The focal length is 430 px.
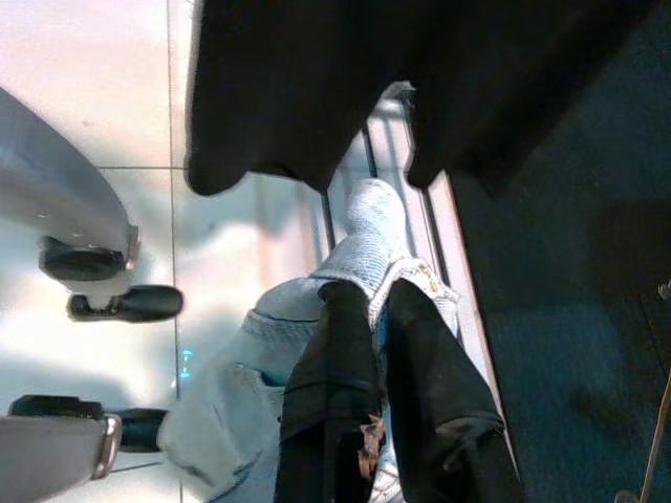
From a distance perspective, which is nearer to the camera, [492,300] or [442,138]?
[442,138]

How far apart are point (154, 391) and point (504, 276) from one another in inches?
28.48

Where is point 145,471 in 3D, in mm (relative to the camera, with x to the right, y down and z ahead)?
(-300, 349, 659)

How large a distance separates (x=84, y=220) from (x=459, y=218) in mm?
744

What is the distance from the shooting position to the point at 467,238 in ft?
3.023

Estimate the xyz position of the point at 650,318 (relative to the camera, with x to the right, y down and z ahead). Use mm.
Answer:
(704, 157, 944)

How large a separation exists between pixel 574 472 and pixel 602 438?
0.094 m

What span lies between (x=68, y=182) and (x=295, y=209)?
1.844ft

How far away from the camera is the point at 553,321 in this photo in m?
0.902

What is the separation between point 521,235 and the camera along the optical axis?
94.5 centimetres

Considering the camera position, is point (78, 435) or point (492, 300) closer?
point (78, 435)

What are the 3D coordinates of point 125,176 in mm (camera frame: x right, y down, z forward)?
(-406, -137, 810)

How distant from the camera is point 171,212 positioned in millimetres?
814

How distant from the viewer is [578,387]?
0.870m

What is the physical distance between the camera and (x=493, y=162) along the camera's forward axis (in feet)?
1.731

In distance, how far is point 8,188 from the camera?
12.17 inches

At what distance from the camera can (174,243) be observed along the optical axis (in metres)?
0.795

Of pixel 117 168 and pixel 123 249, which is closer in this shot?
pixel 123 249

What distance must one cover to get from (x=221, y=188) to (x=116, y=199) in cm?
11.7

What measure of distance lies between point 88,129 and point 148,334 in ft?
1.371

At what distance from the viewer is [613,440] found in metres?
0.849
